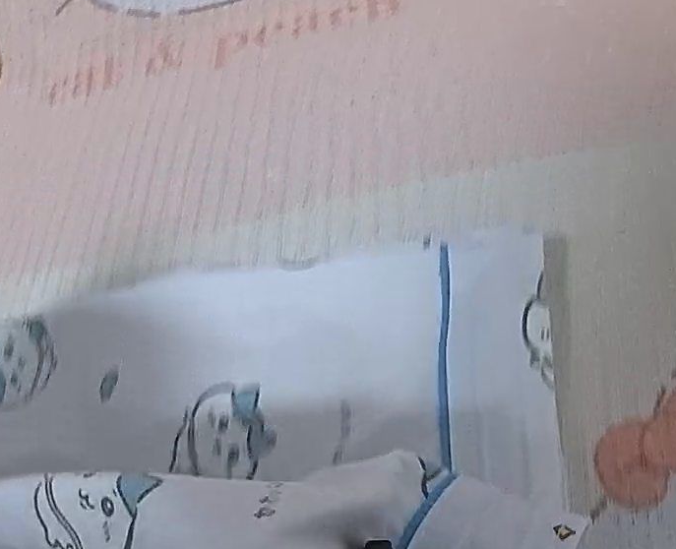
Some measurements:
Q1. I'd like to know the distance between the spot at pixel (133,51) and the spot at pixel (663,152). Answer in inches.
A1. 12.5 inches

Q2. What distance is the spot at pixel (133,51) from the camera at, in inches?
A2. 14.3 inches

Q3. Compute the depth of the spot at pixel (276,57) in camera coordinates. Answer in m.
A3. 0.355 meters

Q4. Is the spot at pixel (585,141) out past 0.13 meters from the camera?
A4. yes

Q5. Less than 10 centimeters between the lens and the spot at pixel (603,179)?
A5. no

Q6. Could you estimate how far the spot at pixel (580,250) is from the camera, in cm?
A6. 25.6 centimeters

